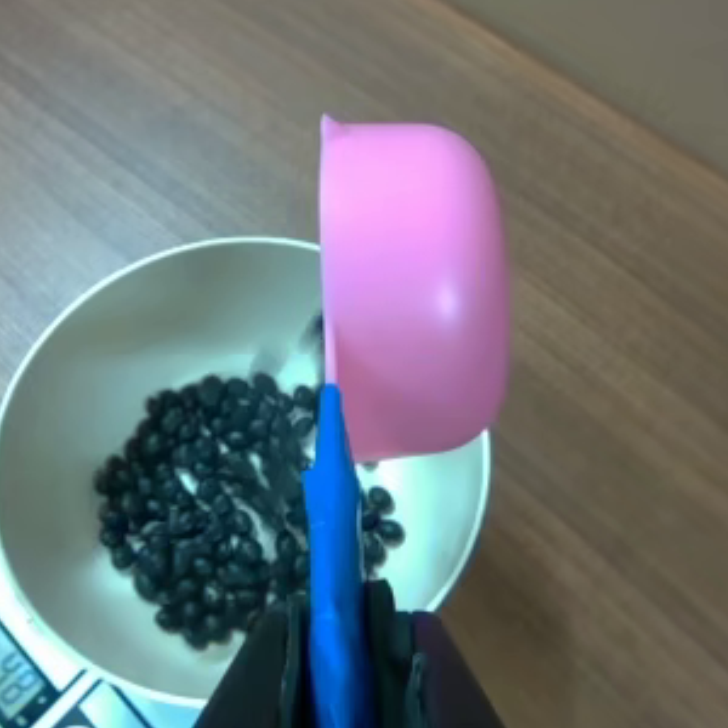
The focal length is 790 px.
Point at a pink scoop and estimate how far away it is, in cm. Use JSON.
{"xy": [416, 277], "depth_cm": 13.1}
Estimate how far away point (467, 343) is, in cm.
13.3
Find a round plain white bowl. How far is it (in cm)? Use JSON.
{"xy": [209, 302], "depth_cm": 32.0}
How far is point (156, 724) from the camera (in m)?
0.295
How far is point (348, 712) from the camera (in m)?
0.075
